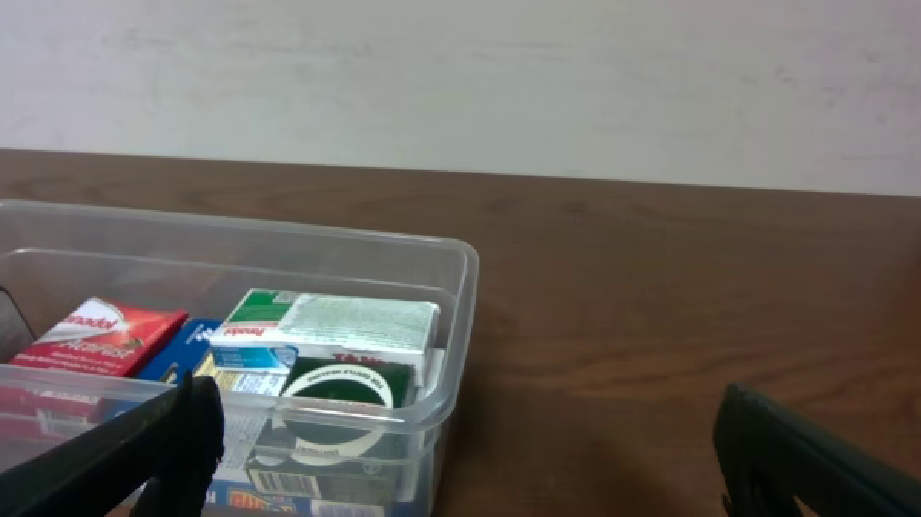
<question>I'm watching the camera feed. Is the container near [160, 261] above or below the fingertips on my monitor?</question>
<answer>Above.</answer>
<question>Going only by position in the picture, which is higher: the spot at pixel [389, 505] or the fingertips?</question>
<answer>The fingertips.</answer>
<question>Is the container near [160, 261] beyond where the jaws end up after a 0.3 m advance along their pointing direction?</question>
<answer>No.</answer>
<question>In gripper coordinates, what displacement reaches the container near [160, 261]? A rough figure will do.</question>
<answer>0.20 m left / 0.07 m down / 0.21 m forward.</answer>
